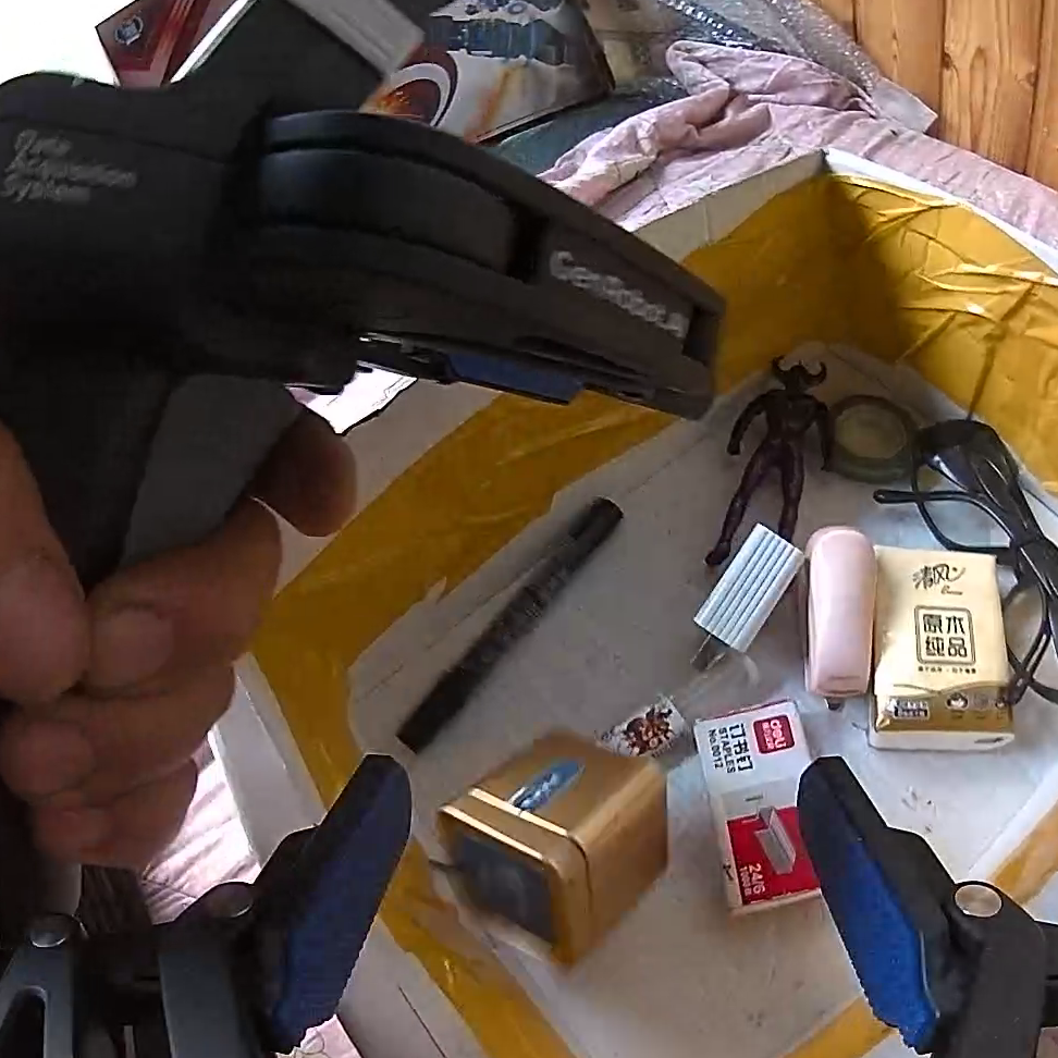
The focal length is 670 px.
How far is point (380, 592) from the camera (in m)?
0.250
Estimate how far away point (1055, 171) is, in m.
0.380
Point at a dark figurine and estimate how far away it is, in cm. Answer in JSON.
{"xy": [787, 408], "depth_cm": 29.4}
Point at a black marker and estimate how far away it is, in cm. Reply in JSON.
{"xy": [569, 555], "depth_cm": 28.2}
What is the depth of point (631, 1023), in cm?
19.6
